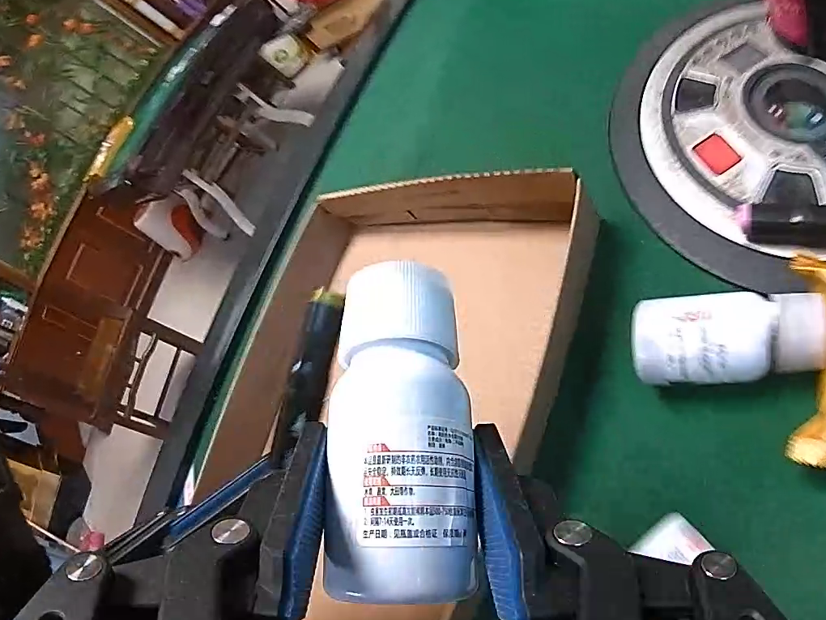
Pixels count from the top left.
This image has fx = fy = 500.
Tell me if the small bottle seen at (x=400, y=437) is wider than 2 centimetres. Yes.
